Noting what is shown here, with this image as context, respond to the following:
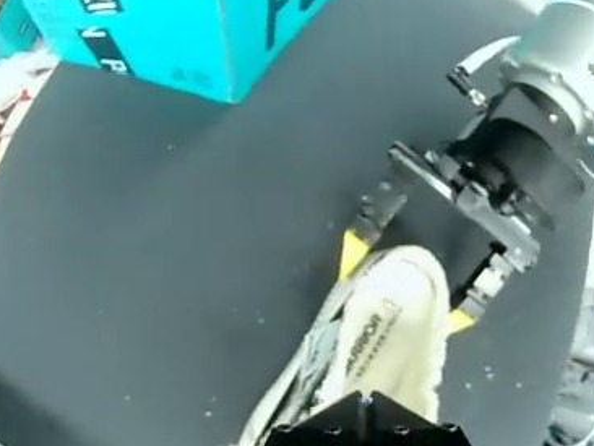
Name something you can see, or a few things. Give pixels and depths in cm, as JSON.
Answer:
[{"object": "shoe", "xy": [388, 321], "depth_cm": 23.5}]

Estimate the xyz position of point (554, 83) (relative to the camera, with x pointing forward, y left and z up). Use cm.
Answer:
(15.3, -14.8, 9.4)

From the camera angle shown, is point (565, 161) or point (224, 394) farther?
point (224, 394)

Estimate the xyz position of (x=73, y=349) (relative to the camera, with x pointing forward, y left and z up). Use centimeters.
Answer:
(23.5, 19.8, -9.5)

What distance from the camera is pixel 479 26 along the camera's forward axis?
1.214ft

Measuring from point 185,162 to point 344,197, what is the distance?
139mm

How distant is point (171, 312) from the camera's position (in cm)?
25.1

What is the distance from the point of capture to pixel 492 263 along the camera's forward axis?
0.713 ft

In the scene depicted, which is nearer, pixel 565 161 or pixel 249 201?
pixel 565 161

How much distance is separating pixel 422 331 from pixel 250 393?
138 mm

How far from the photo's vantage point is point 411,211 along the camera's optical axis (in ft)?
0.939

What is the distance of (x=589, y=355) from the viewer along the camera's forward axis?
2.240ft

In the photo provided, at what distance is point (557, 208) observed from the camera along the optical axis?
0.154 metres

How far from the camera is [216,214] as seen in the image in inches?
10.74

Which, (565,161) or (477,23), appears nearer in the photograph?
(565,161)

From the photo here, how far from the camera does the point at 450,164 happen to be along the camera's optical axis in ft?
0.699

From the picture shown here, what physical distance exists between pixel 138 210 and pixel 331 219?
0.164 meters

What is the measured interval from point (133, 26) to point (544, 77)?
29.9 centimetres
